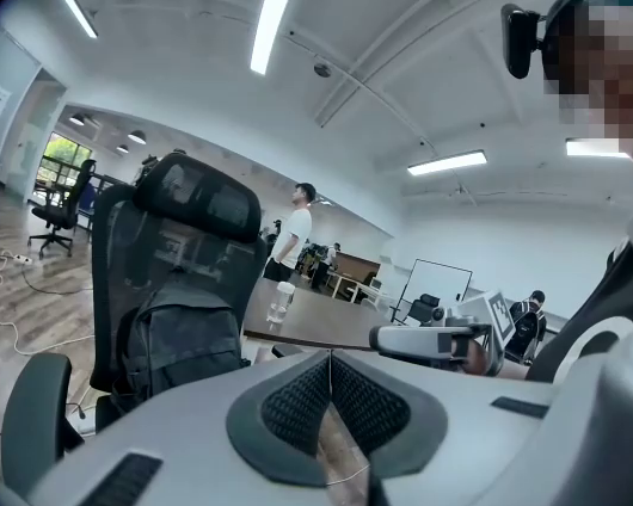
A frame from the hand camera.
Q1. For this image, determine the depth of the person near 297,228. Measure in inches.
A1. The depth is 72.5 in.

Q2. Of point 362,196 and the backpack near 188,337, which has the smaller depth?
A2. The backpack near 188,337 is the nearer one.

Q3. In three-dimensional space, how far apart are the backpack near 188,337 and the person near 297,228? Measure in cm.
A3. Around 158.3 cm, point to point.

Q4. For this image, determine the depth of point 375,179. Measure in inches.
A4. Depth: 149.1 in.

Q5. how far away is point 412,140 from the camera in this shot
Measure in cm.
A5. Roughly 256.3 cm.

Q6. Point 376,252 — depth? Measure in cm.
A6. About 447.2 cm.

